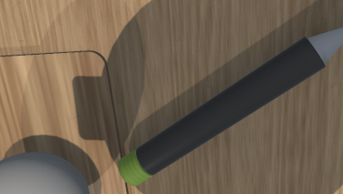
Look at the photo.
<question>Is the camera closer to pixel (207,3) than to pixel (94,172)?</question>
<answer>yep</answer>
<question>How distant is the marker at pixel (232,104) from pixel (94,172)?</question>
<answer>9.2 centimetres</answer>
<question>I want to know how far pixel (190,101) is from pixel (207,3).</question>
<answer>5.0 centimetres</answer>
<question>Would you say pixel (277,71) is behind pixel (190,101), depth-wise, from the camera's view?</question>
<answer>nope</answer>
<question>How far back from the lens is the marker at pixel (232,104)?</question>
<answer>15.9 centimetres</answer>
